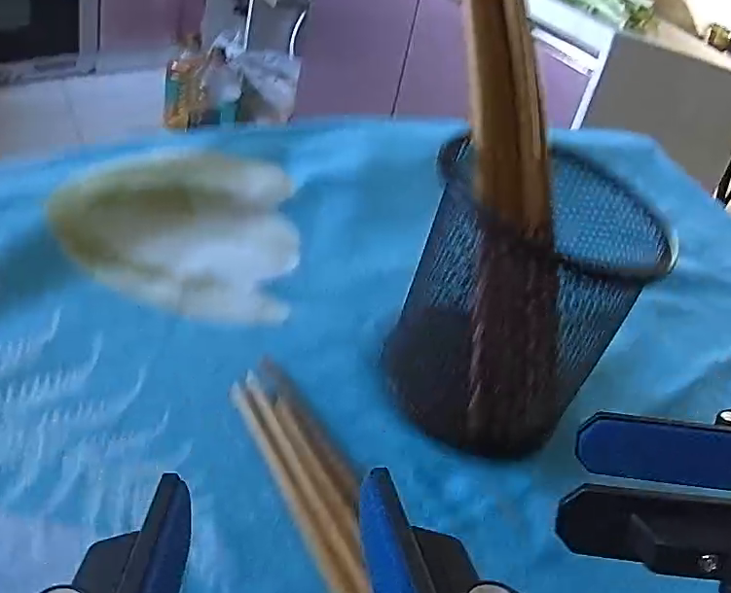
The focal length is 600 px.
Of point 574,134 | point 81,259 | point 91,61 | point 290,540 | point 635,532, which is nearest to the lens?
point 635,532

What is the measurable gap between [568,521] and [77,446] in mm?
154

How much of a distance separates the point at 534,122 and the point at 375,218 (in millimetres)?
128

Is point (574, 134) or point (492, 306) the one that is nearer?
point (492, 306)

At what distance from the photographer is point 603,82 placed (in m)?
0.718

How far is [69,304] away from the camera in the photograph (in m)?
0.227

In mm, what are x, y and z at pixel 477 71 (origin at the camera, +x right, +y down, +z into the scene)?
(43, -82, 207)

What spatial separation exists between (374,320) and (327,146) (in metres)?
0.140

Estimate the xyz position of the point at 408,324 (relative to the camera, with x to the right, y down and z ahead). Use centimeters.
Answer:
(1.6, 1.0, 22.4)

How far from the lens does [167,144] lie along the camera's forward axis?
0.311m

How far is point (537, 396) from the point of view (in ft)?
0.673

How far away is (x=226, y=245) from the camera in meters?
0.279

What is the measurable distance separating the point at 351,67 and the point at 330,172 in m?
0.988

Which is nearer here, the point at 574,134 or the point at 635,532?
the point at 635,532

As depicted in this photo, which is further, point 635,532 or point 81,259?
point 81,259

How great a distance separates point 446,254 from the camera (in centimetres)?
19.4

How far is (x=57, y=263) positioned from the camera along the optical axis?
0.782 ft

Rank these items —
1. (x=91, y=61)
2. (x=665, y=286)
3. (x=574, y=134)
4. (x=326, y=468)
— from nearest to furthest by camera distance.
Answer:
(x=326, y=468) < (x=665, y=286) < (x=574, y=134) < (x=91, y=61)

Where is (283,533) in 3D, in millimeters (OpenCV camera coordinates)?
(-25, 75, 178)

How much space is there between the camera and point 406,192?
345 mm

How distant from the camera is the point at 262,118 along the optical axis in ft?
5.574

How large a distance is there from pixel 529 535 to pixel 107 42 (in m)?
2.360

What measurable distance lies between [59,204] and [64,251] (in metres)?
0.029
